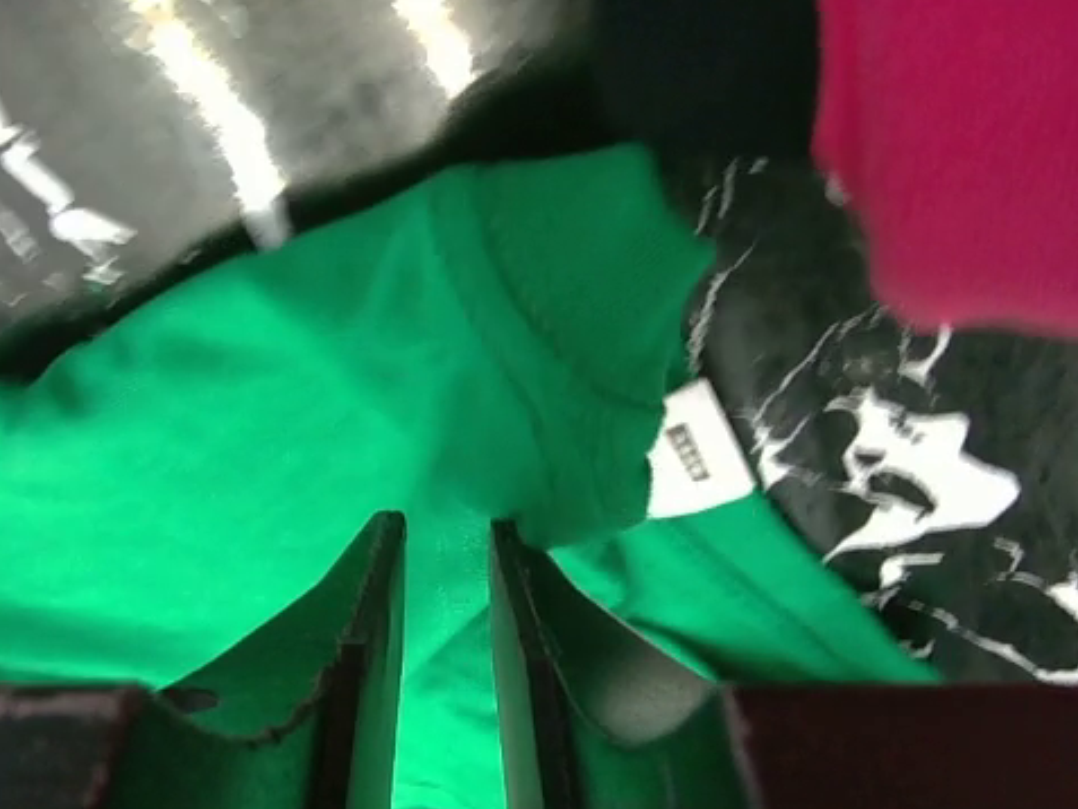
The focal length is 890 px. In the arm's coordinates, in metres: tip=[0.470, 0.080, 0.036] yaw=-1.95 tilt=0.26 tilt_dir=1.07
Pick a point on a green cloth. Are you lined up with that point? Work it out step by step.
Green cloth: pixel (457, 358)
Spot straight below the gripper: (462, 475)
Error right in the picture ≈ -0.002 m
Error up in the picture ≈ 0.028 m
Picture right, in the arm's axes = (cos(yaw), sin(yaw)) = (cos(-1.95), sin(-1.95)) = (-0.370, -0.929)
Picture up, in the arm's axes = (-sin(yaw), cos(yaw)) = (0.929, -0.370)
Move = error right × picture right + error up × picture up = -0.002 × (-0.370, -0.929) + 0.028 × (0.929, -0.370) = (0.027, -0.009) m
Goal = tip + move = (0.470, 0.080) + (0.027, -0.009) = (0.497, 0.071) m
Distance to move = √(0.027² + (-0.009)²) = 0.028 m
Lined up (within 0.02 m)? 0.028 ≥ 0.02, so no
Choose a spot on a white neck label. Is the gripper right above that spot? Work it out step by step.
White neck label: pixel (699, 466)
Spot straight below the gripper: (462, 475)
Error right in the picture ≈ 0.040 m
Error up in the picture ≈ 0.005 m
Picture right, in the arm's axes = (cos(yaw), sin(yaw)) = (cos(-1.95), sin(-1.95)) = (-0.370, -0.929)
Picture up, in the arm's axes = (-sin(yaw), cos(yaw)) = (0.929, -0.370)
Move = error right × picture right + error up × picture up = 0.040 × (-0.370, -0.929) + 0.005 × (0.929, -0.370) = (-0.010, -0.039) m
Goal = tip + move = (0.470, 0.080) + (-0.010, -0.039) = (0.460, 0.041) m
Distance to move = √((-0.010)² + (-0.039)²) = 0.040 m
Lined up (within 0.02 m)? 0.040 ≥ 0.02, so no
